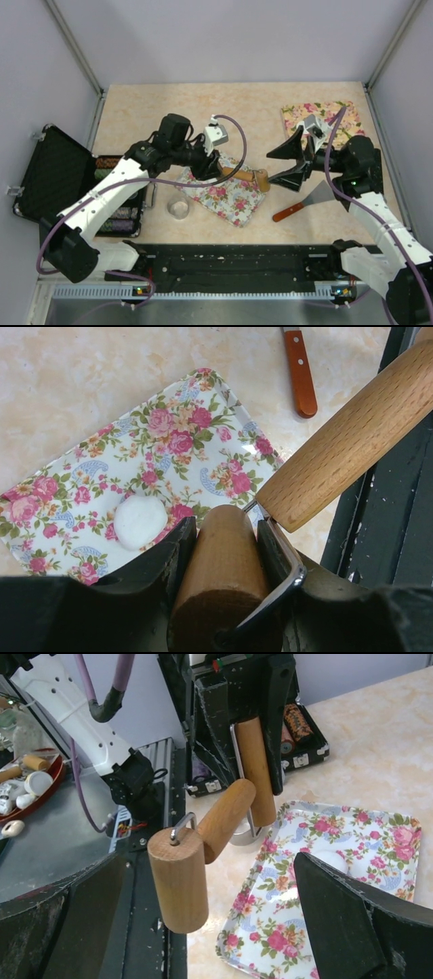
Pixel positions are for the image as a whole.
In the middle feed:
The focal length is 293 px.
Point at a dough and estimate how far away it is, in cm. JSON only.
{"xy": [140, 522], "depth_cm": 30.9}
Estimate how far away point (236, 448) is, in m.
0.36
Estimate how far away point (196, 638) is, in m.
0.07
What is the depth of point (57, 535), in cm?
31.8
